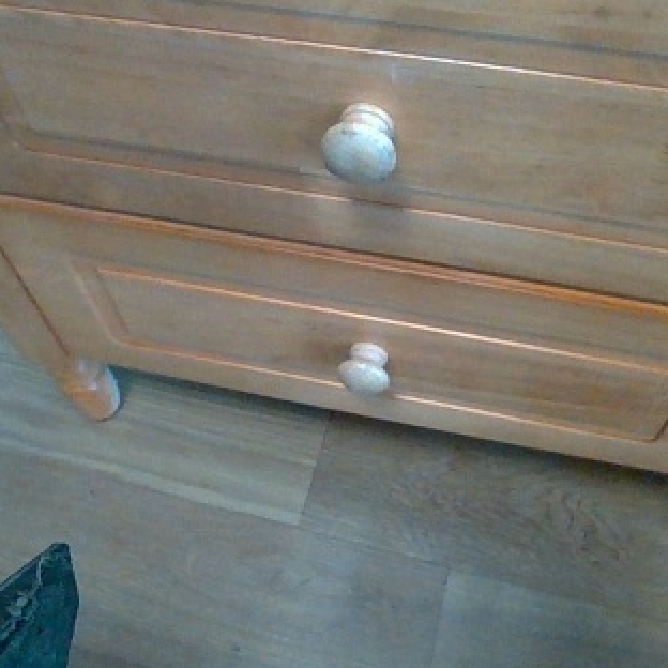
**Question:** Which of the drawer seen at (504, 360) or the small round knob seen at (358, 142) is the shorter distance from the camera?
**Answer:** The small round knob.

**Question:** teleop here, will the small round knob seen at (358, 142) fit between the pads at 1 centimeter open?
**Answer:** Nope.

